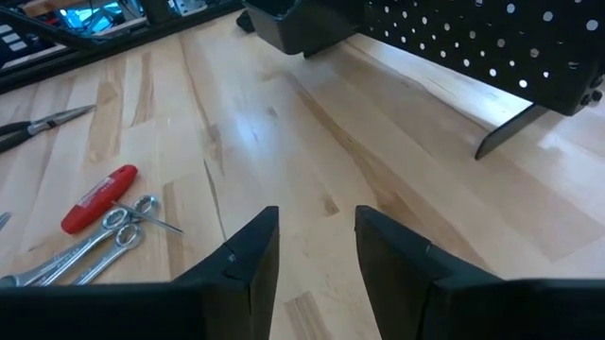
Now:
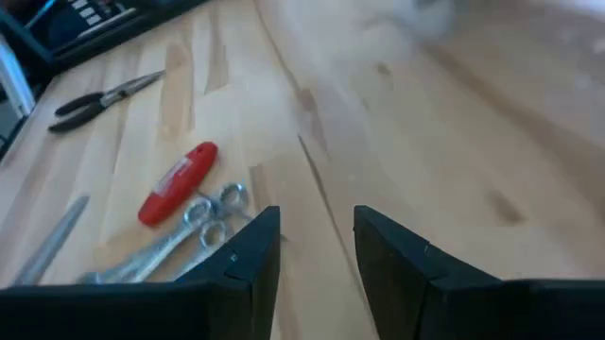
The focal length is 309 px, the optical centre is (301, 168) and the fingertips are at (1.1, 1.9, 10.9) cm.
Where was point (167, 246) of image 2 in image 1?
[86, 247]
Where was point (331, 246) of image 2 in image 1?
[217, 237]
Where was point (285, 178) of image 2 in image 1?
[189, 192]
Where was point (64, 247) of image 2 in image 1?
out of view
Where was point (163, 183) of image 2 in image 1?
[86, 198]
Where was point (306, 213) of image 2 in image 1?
[202, 216]
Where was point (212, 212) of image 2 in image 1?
[127, 218]
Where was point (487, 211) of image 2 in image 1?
[318, 207]
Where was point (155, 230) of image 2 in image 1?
[75, 235]
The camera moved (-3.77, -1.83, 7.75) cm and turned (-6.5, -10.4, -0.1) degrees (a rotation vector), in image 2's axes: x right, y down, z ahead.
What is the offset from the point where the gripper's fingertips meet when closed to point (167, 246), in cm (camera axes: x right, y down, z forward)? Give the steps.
Match in image 1: (86, 247)
Lens distortion: small
Corrected for the turn = (86, 247) rotated by (6.5, 10.4, 0.1) degrees = (164, 204)
Parallax in y = 204 − 246 = -42 px
Pixels from centre = 204 − 168 = 36 px
Depth = (focal length × move down − pixels from centre × move ahead) ÷ parallax = (309 × (-1.83) − 36 × 7.75) ÷ (-42) = (-565.47 − 279) ÷ (-42) = -844.47 ÷ (-42) = 20.1 cm
Right of the camera = (x − centre x) × depth ÷ focal length = (167 − 301) × 20.1 ÷ 309 = -8.7 cm
Down from the camera = (y − centre y) × depth ÷ focal length = (246 − 168) × 20.1 ÷ 309 = 5.1 cm
Offset = (right, down, depth) − fingertips = (-8.7, 5.1, 20.1) − (1.1, 1.9, 10.9) = (-9.8, 3.2, 9.2) cm
Between the fingers? no
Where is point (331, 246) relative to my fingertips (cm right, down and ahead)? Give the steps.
Match in image 1: (217, 237)
Lens distortion: small
Corrected for the turn = (217, 237) rotated by (6.5, 10.4, 0.1) degrees = (276, 199)
Parallax in x = 276 − 331 = -55 px
Pixels from centre = 276 − 301 = -25 px
Depth = (focal length × move right − pixels from centre × move ahead) ÷ parallax = (309 × (-3.77) − (-25) × 7.75) ÷ (-55) = (-1164.93 − (-193.75)) ÷ (-55) = -971.18 ÷ (-55) = 17.7 cm
Right of the camera = (x − centre x) × depth ÷ focal length = (331 − 301) × 17.7 ÷ 309 = 1.7 cm
Down from the camera = (y − centre y) × depth ÷ focal length = (246 − 168) × 17.7 ÷ 309 = 4.5 cm
Offset = (right, down, depth) − fingertips = (1.7, 4.5, 17.7) − (1.1, 1.9, 10.9) = (0.6, 2.6, 6.8) cm
Between the fingers? no
